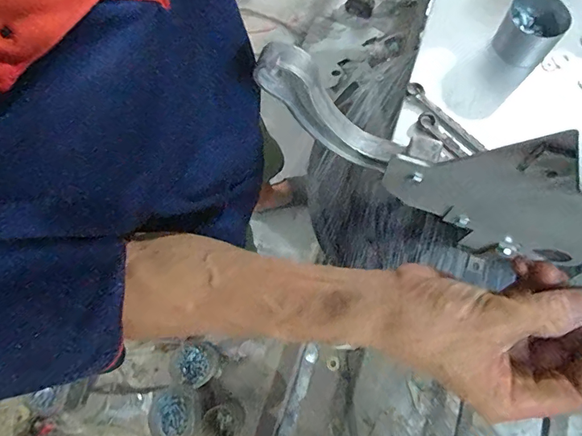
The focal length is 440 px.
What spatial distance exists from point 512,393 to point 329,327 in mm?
109

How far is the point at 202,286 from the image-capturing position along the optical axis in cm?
32.4

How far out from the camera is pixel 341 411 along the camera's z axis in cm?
133.6

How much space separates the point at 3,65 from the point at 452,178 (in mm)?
320

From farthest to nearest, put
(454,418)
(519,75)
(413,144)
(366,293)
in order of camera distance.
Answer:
1. (454,418)
2. (519,75)
3. (413,144)
4. (366,293)

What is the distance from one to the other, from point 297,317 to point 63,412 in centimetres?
133.5

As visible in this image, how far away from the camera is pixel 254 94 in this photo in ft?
1.38

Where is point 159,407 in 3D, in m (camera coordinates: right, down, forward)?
(-0.367, 0.526, 1.297)

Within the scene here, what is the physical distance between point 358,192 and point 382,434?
2.707 ft

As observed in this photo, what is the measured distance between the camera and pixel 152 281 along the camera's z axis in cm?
32.8

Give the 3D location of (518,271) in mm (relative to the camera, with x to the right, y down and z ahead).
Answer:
(142, 33, 269)

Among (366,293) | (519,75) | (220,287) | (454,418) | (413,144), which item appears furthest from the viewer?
(454,418)

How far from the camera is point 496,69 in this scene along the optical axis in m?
0.49

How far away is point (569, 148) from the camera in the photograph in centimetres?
26.5

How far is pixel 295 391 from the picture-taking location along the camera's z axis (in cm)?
78.5

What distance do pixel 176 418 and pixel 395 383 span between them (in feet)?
2.06

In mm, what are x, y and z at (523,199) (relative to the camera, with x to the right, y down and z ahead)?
(203, -17, 372)

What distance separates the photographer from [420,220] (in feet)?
2.61

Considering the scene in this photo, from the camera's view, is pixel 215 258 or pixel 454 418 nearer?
pixel 215 258

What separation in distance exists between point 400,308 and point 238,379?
1.21 metres

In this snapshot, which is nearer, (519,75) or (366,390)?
(519,75)

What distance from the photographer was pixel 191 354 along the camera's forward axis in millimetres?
1344

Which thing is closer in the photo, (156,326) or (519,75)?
(156,326)
